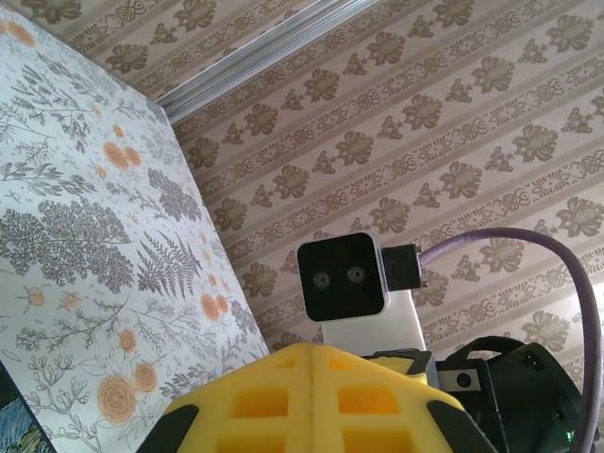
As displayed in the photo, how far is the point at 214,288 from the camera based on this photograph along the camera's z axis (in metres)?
0.559

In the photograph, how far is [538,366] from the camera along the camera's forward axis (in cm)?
20.4

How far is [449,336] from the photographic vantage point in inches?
24.48

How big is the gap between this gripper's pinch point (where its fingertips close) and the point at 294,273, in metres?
0.594

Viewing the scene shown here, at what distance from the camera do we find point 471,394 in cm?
15.7

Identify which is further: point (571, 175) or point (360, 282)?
point (571, 175)

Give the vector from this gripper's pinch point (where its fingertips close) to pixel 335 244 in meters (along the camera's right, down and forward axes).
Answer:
(0.014, -0.025, 0.093)

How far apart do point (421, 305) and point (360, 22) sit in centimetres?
53.9

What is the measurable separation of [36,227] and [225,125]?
0.481m

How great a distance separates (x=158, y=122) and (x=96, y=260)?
0.375 metres

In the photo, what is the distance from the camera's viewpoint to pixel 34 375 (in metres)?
0.252

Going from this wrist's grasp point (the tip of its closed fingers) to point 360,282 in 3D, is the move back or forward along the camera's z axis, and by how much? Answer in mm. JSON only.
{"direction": "forward", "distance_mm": 88}

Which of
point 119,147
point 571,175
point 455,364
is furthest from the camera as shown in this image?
point 571,175

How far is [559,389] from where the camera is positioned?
0.194 meters

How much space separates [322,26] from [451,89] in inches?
10.68

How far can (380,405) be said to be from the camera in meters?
0.072

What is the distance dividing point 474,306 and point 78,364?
570 millimetres

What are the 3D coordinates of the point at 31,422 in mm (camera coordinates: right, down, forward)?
(-125, 89, 167)

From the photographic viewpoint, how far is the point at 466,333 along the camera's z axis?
2.023 feet

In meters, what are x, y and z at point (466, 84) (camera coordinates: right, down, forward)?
(0.287, -0.253, 0.648)

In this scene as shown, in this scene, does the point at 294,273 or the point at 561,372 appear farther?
the point at 294,273

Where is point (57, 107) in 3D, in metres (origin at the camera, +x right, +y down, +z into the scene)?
(-0.282, -0.136, 0.413)

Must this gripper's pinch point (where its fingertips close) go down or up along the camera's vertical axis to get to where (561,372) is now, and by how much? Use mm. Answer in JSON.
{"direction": "down", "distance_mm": 45}

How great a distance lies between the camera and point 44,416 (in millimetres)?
246

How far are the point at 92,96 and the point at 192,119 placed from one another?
27.6cm

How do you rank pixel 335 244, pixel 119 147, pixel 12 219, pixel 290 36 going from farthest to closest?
pixel 290 36
pixel 119 147
pixel 12 219
pixel 335 244

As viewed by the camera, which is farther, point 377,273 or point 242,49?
point 242,49
